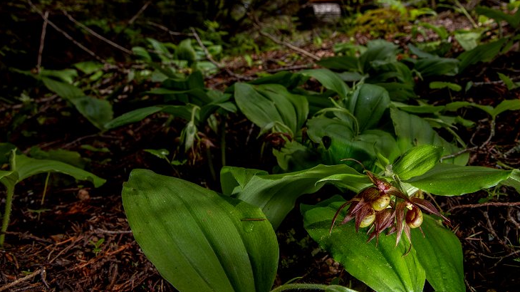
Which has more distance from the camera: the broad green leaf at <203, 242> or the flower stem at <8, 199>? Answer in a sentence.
Comparing the broad green leaf at <203, 242> and the flower stem at <8, 199>, the more distant object is the flower stem.
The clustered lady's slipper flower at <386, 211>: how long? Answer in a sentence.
From one end to the other, the clustered lady's slipper flower at <386, 211> is roughly 61 mm.
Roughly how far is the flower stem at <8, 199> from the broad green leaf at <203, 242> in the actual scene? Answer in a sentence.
Going straight from the flower stem at <8, 199> to the broad green leaf at <203, 242> covers 199 mm.
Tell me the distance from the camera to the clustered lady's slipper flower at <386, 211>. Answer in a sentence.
The clustered lady's slipper flower at <386, 211> lies at roughly 224 mm from the camera.
